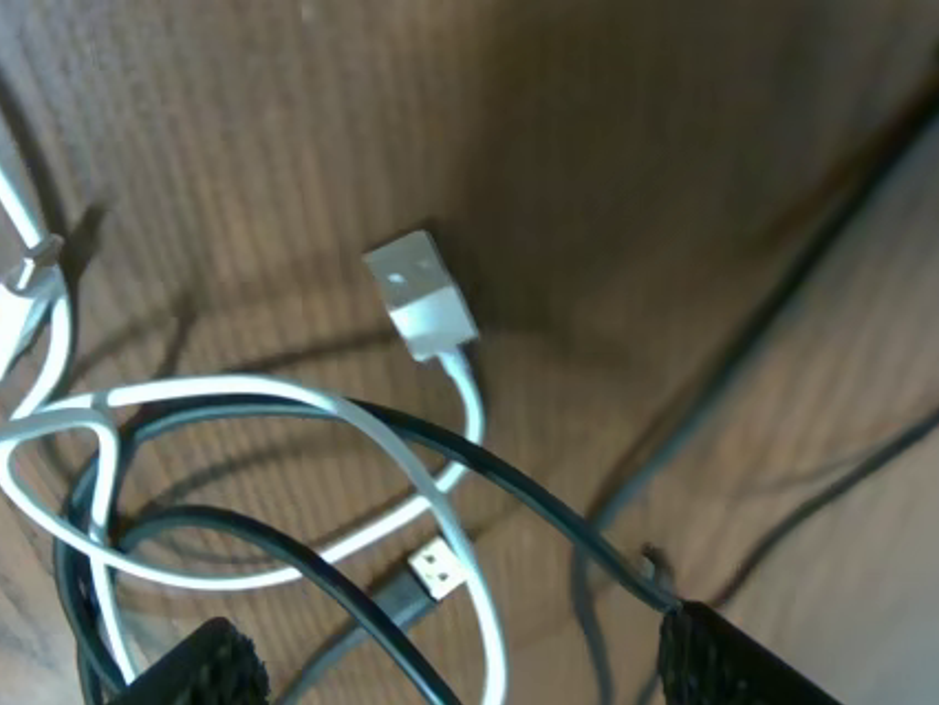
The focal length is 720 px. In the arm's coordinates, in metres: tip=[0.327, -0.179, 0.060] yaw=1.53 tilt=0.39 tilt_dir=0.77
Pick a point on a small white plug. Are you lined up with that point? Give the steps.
Small white plug: at (426, 305)
Spot straight below the gripper: (346, 344)
Error right in the picture ≈ 0.016 m
Error up in the picture ≈ 0.009 m
Picture right, in the arm's axes = (cos(yaw), sin(yaw)) = (cos(1.53), sin(1.53)) = (0.041, 0.999)
Picture up, in the arm's axes = (-sin(yaw), cos(yaw)) = (-0.999, 0.041)
Move = error right × picture right + error up × picture up = 0.016 × (0.041, 0.999) + 0.009 × (-0.999, 0.041) = (-0.008, 0.016) m
New position = tip + move = (0.327, -0.179) + (-0.008, 0.016) = (0.319, -0.163) m
Distance to move = √((-0.008)² + 0.016²) = 0.018 m
Lined up (within 0.02 m)? 0.018 < 0.02, so yes
